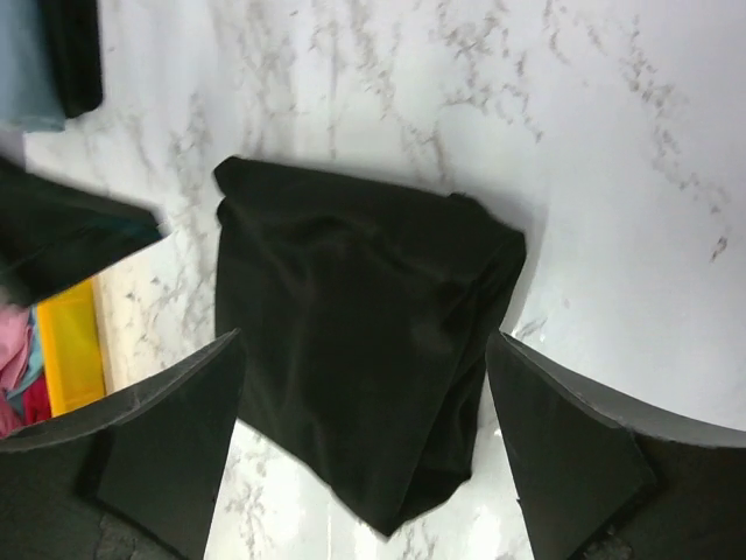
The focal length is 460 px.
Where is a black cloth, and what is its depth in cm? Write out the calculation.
Pixel: (364, 291)
Endpoints: (325, 481), (375, 182)
Span in pixels = √((375 − 325)² + (481 − 182)²) = 303 px
Real span ≈ 16.4 cm
Depth = focal length × real span / span in pixels = 460 × 16.4 / 303 = 24.9 cm
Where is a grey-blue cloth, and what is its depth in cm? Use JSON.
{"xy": [29, 102], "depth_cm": 45.4}
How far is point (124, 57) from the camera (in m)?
0.426
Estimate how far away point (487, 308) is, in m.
0.221
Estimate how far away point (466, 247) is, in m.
0.206
